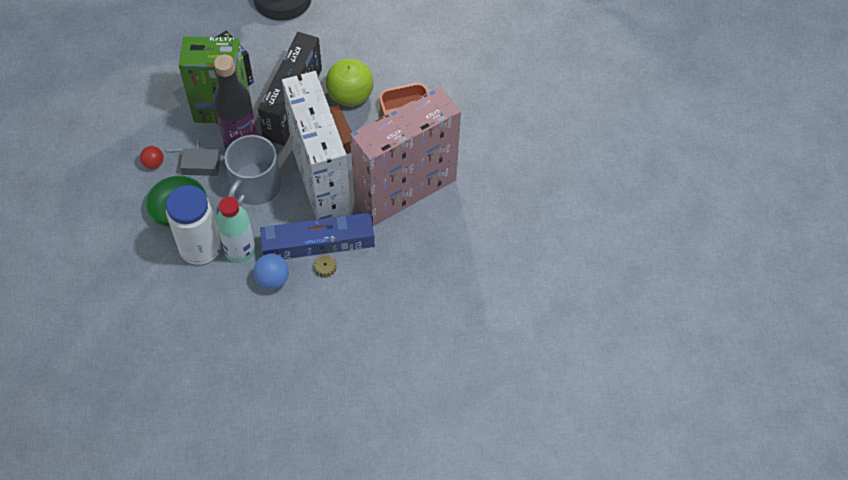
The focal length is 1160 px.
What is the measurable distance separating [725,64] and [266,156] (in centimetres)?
84.5

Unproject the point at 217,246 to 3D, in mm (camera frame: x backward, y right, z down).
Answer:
(-1873, -334, 10)

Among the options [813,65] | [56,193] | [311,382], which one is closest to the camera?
[311,382]

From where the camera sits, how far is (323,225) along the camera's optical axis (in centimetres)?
188.0

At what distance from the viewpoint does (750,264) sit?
74.82 inches

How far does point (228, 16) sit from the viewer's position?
2.14 meters

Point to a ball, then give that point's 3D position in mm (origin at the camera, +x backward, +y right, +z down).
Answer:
[151, 157], at (-1943, -457, -138)

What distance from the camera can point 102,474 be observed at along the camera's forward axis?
5.613 feet

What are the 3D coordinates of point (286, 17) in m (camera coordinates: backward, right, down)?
(-2.127, -0.252, -0.408)

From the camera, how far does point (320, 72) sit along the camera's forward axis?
81.83 inches

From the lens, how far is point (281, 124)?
1.95 meters

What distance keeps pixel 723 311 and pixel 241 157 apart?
831 millimetres

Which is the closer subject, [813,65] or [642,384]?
[642,384]

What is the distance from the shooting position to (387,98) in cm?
204.2

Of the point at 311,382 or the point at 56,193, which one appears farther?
the point at 56,193

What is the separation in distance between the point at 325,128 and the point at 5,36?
721 millimetres

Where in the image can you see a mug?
(250,164)

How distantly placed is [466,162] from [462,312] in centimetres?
28.6

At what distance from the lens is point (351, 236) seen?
1.87 meters
